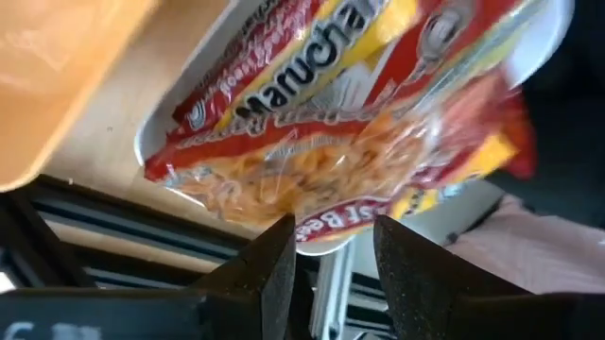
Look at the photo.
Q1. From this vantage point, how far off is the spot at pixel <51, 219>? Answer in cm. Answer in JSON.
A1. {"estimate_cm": 22.6}

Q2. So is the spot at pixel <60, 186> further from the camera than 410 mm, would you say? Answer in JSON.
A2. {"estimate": false}

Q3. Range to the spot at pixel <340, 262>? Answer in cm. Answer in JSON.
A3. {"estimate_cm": 24.3}

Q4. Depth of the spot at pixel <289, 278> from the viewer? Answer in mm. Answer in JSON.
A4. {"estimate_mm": 87}

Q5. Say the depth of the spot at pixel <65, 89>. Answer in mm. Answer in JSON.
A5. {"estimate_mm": 186}

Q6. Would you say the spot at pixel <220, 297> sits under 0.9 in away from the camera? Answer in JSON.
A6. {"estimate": false}

